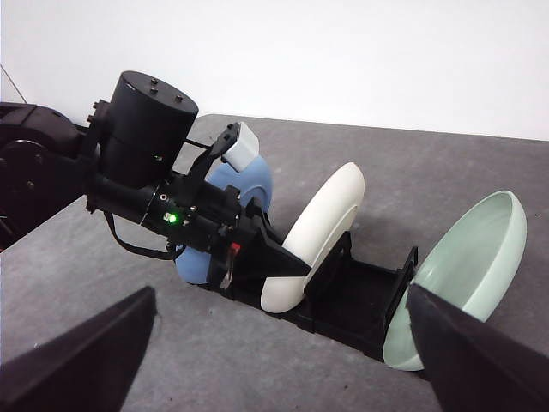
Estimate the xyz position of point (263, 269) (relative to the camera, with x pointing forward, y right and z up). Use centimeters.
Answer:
(39.6, -1.9, -6.6)

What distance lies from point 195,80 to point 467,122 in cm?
69.9

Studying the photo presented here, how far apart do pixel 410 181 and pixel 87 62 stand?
45.68 inches

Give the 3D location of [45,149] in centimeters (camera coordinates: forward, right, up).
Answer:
(32.4, -19.6, 4.6)

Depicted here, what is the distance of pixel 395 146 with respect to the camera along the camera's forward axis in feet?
2.473

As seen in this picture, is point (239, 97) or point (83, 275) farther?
point (239, 97)

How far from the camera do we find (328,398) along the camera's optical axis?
410 mm

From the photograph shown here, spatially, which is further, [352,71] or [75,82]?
[75,82]

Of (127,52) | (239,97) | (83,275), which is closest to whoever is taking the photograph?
(83,275)

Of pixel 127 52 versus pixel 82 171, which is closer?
pixel 82 171

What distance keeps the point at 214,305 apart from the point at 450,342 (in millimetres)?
485

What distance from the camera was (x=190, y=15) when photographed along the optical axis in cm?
92.3

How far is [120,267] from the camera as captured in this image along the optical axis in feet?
2.198

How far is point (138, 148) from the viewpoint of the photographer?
322 mm

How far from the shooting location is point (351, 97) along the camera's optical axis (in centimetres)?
82.0

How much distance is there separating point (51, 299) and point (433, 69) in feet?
2.502

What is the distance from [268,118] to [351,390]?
0.727 m

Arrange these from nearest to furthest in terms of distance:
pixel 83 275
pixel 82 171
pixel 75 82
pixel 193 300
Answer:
pixel 82 171, pixel 193 300, pixel 83 275, pixel 75 82

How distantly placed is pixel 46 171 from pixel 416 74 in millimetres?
622

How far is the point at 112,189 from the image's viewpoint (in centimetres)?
34.5

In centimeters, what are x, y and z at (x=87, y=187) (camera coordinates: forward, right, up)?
(34.2, -17.1, 1.5)

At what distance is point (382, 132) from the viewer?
80.5cm

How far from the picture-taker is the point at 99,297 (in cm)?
62.4
